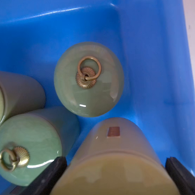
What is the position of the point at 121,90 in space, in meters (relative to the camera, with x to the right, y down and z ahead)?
(0.030, -0.008, 0.141)

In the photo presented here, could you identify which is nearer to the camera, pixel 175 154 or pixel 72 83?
pixel 72 83

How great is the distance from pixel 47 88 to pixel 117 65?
0.501 feet

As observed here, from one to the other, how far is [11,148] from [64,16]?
0.668 ft

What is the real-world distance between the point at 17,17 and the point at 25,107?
155 millimetres

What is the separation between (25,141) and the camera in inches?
5.75

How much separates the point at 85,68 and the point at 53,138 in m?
0.088

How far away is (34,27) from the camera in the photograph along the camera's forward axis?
0.768ft

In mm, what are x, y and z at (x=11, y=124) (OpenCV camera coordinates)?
(-92, 28, 149)

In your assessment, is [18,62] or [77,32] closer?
[77,32]

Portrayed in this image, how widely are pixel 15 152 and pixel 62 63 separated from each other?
103 mm

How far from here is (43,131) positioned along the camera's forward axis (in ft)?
0.491

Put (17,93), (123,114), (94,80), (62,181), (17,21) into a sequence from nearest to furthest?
(62,181) → (94,80) → (17,93) → (123,114) → (17,21)

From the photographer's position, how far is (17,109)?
0.184 m

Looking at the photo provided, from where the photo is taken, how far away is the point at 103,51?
131 millimetres

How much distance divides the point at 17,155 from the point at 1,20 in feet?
0.743

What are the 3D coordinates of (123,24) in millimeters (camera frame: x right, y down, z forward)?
(47, -120, 203)

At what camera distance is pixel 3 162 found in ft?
0.494

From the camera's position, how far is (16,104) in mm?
183

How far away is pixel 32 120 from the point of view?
0.150 metres

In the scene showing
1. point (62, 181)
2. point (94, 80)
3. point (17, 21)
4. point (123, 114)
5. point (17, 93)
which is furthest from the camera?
point (17, 21)

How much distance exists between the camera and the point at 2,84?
0.556 feet

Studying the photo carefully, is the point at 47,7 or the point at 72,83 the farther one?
the point at 47,7
